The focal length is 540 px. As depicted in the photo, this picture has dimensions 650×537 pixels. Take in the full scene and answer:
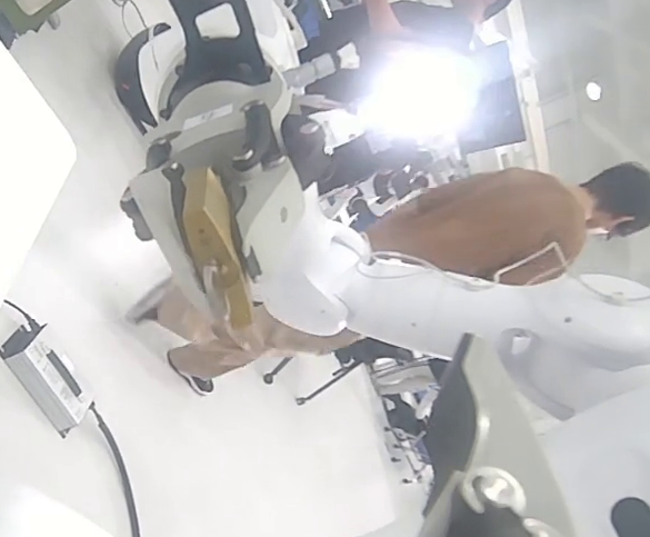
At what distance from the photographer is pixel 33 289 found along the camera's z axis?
1.355 m

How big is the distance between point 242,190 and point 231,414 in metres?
2.263

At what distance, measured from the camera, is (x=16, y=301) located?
4.153ft

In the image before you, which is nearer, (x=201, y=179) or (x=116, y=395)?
(x=201, y=179)

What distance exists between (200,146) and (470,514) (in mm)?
180

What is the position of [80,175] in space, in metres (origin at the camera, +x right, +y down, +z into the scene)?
(-0.895, -0.355, 1.863)

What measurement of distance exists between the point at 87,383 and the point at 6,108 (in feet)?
3.115

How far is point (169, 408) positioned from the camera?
1811 millimetres

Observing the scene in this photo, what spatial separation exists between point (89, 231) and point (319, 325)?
1.428m

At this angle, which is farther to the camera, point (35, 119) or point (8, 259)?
point (35, 119)

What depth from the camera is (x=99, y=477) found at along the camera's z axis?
1297mm

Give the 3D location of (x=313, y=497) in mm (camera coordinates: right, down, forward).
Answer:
(-50, 1281, 2948)

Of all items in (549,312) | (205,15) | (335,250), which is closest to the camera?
(205,15)

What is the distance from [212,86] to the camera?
0.254 metres

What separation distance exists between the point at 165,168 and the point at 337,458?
369.8 cm

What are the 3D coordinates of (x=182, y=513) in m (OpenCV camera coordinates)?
(-0.449, 0.796, 1.625)

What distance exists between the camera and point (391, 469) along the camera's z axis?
4895 mm

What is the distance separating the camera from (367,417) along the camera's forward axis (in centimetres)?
487.6

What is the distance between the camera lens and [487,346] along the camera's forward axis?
0.125 m

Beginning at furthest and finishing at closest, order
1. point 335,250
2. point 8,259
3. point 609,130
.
point 609,130, point 335,250, point 8,259

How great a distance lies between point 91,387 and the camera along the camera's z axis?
132.3 cm

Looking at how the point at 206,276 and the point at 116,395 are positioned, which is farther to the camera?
the point at 116,395

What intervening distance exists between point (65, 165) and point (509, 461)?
2.138 ft
